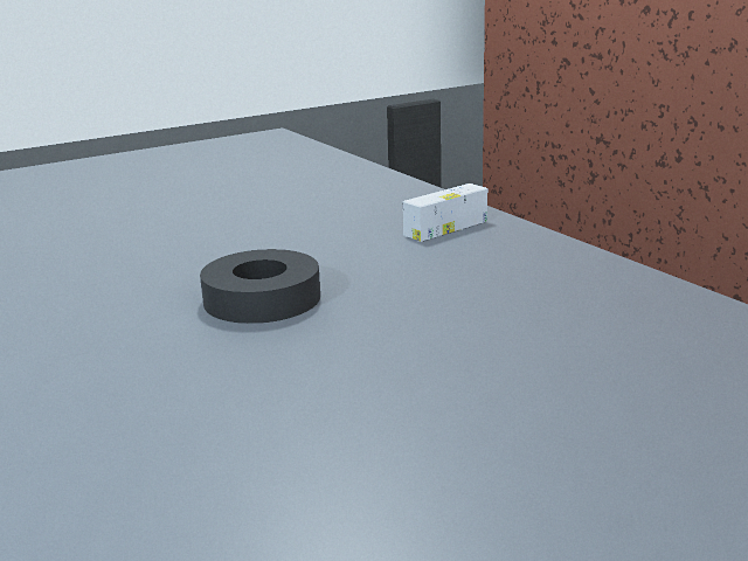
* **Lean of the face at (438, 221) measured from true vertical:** 0°
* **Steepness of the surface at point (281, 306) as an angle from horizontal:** 90°
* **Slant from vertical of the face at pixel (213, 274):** 90°
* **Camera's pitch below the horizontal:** 22°
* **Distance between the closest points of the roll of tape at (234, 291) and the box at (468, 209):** 3.9 inches
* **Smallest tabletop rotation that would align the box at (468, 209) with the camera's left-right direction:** 38°
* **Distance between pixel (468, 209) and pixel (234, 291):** 8.3 inches
